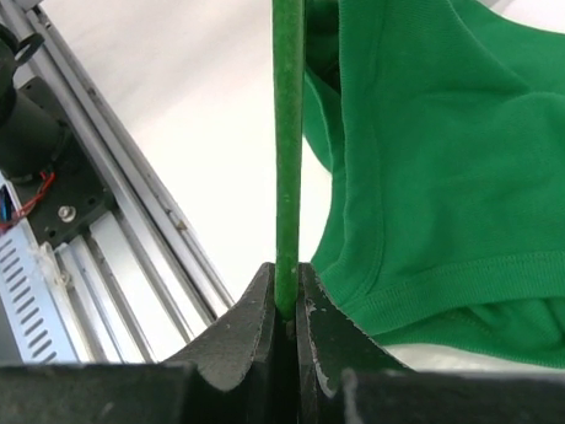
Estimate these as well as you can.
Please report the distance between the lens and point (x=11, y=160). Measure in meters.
The camera is 0.395 meters from point (x=11, y=160).
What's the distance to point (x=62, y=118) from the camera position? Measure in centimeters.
I'd say 44.7 centimeters.
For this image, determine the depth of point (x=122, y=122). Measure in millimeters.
I'd say 430 millimeters.
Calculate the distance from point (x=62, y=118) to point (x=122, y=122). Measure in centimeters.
About 6.3 centimeters, straight-line.
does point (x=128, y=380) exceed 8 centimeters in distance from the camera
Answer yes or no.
no
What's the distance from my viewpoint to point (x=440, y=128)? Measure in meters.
Roughly 0.268 meters.
